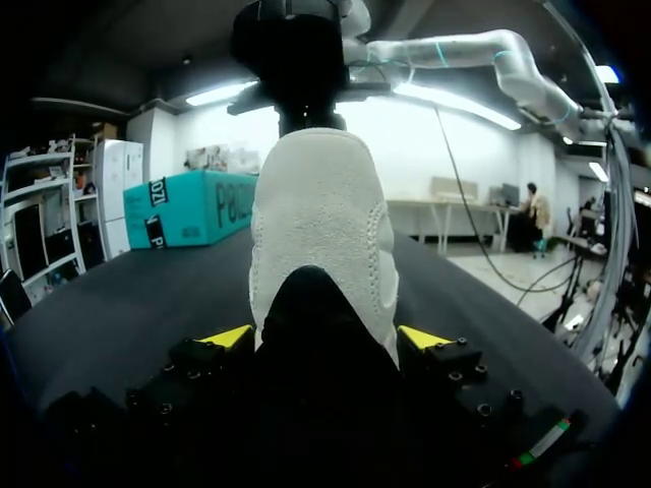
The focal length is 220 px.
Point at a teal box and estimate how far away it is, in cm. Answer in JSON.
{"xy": [197, 207], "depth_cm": 37.1}
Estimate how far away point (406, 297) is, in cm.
19.4
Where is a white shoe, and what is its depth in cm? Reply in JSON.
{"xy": [319, 207], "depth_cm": 9.7}
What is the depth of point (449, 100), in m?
2.351
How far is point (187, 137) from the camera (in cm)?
271.0
